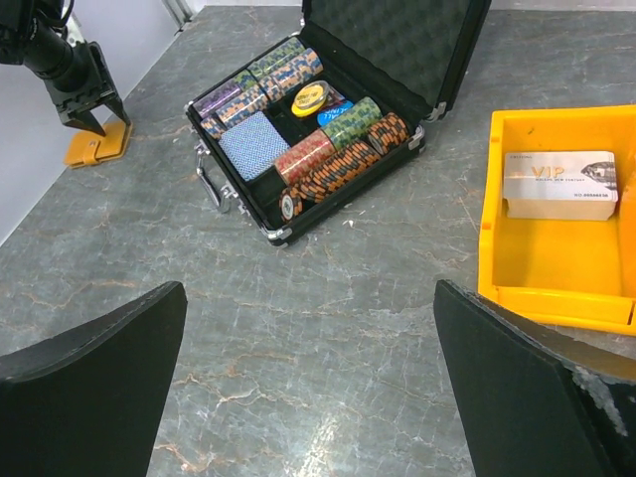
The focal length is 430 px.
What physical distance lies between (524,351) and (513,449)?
2.3 cm

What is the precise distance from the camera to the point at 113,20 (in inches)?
30.64

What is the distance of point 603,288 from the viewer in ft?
1.173

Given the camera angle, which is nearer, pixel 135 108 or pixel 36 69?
pixel 36 69

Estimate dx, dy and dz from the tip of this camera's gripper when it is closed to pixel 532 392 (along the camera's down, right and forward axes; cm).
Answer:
(1.2, 4.5, -6.5)

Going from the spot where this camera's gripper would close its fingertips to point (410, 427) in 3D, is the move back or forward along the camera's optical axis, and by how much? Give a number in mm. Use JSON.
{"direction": "forward", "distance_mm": 201}

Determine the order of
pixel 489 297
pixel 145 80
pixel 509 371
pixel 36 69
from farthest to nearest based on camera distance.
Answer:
1. pixel 145 80
2. pixel 36 69
3. pixel 489 297
4. pixel 509 371

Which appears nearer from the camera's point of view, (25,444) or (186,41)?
(25,444)

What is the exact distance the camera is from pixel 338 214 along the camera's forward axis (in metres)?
0.483

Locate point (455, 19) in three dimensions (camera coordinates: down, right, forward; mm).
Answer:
(-208, 131, 407)

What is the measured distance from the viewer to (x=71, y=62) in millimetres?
549

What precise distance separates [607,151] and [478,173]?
11.4cm

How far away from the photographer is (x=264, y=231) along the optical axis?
452 mm

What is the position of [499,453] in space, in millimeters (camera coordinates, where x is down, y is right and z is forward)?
(50, 42, 99)

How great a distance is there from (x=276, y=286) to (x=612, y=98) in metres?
0.405

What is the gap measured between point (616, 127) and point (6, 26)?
2.031ft

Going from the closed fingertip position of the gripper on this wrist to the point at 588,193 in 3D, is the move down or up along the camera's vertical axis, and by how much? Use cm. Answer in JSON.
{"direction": "up", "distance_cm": 5.7}

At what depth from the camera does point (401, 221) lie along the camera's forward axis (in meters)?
0.453

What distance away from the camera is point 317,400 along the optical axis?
384mm

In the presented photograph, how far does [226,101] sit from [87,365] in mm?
552

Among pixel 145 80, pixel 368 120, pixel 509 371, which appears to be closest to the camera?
pixel 509 371

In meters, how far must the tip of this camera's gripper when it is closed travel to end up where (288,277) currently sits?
0.312

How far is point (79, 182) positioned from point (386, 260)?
51.5 cm

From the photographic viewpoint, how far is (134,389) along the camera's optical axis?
10.6 cm

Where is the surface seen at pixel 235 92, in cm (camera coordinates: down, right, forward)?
(-20.0, -11.4, 58.8)

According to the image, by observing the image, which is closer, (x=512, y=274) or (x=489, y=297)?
(x=489, y=297)

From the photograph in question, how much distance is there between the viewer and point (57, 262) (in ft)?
1.929
